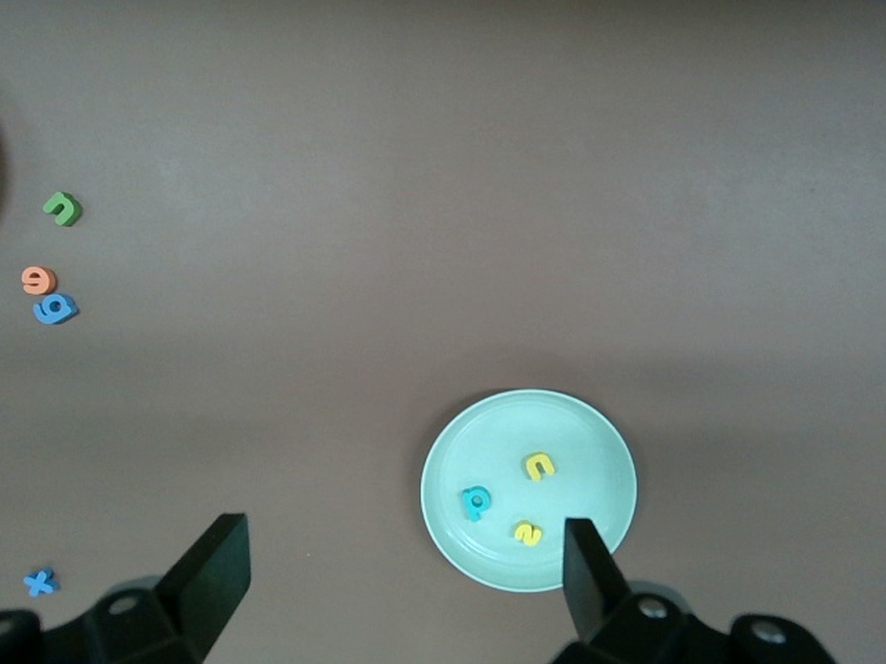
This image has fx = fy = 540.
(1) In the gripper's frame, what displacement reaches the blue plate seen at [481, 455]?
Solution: right: 47 mm, down: 94 mm, forward: 332 mm
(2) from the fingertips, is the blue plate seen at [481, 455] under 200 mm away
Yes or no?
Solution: no
